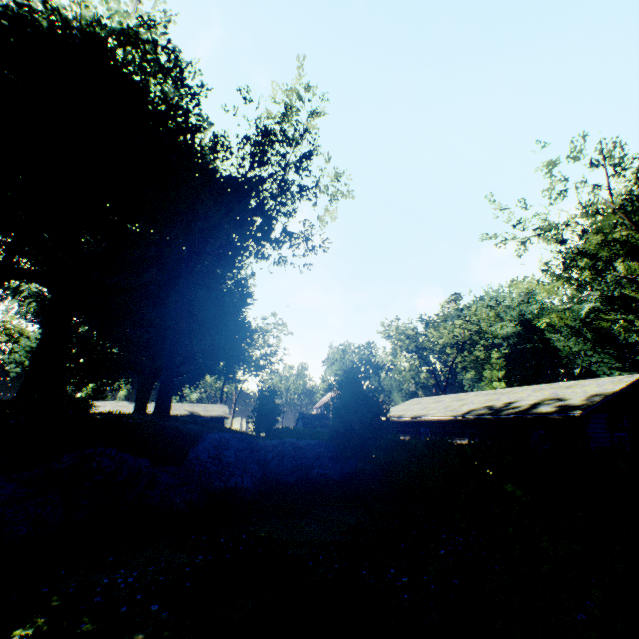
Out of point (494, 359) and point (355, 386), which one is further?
point (494, 359)

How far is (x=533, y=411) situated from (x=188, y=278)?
20.9m

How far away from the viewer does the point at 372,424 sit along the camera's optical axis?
533 inches

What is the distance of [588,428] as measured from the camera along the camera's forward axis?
1616 centimetres

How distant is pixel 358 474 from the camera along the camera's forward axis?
599 inches

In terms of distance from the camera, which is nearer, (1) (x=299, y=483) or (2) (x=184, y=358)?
(1) (x=299, y=483)

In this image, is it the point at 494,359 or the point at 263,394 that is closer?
the point at 263,394

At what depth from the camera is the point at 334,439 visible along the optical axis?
44.8ft

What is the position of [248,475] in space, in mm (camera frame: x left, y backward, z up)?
(2789, -12484, -6106)

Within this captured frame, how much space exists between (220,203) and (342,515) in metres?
21.4

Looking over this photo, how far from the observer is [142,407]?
39.1 meters

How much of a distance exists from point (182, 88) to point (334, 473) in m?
24.8

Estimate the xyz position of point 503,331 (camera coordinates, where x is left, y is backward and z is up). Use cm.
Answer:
(-3859, -6694, -261)

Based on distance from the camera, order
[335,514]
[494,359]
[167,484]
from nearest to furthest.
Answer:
1. [335,514]
2. [167,484]
3. [494,359]

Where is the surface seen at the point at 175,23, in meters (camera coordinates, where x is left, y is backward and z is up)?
(10.29, -22.78, 21.11)

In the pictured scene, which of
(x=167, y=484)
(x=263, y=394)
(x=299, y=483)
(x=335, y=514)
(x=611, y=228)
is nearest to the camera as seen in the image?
(x=335, y=514)

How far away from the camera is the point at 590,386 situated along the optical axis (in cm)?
1909

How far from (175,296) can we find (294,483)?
25.6 m

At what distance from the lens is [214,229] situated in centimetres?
1711

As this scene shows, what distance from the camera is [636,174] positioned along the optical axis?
22844 millimetres

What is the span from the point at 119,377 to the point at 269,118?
1243 inches

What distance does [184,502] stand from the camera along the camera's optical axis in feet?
36.9

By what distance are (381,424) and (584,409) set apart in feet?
34.5
